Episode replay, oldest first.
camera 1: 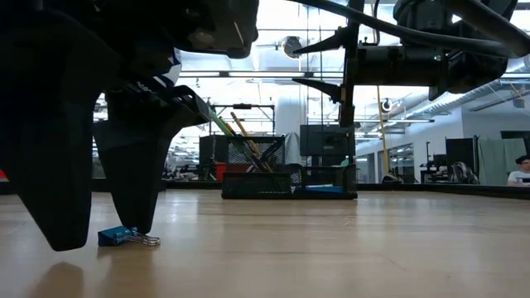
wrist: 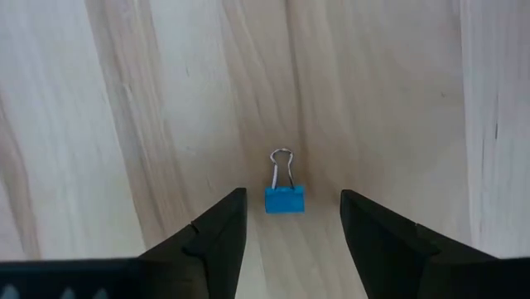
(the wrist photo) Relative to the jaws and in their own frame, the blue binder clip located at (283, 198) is 0.4 cm left, 0.6 cm up and 1.0 cm back.
